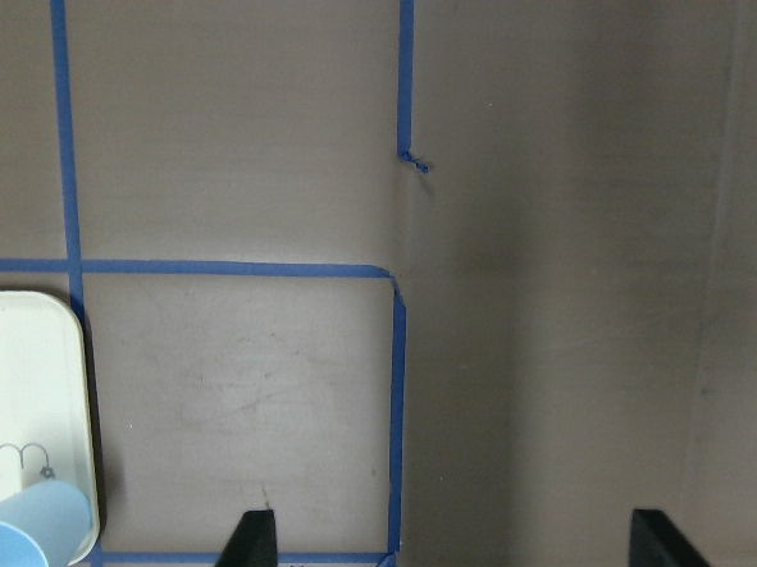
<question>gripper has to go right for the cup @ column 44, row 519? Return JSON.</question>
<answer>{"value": false}</answer>
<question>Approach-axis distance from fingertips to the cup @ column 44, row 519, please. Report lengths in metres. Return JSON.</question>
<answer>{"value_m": 0.235}</answer>
